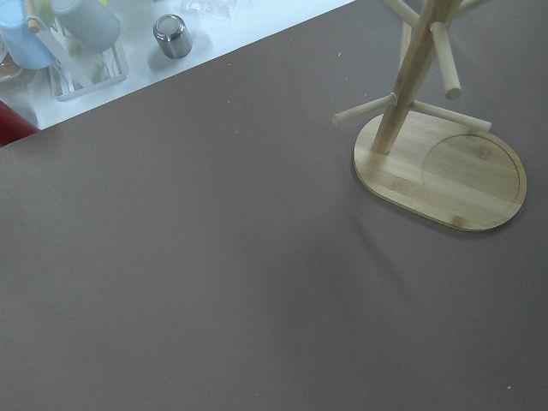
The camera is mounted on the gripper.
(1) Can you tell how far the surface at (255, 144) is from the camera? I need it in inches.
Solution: It's about 21.6 inches away.
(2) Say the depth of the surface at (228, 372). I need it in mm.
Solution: Close to 467 millimetres.
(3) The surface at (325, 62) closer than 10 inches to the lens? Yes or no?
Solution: no
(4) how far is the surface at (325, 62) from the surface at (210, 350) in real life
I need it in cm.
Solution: My estimate is 42.4 centimetres.
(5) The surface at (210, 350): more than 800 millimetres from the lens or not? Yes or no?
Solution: no
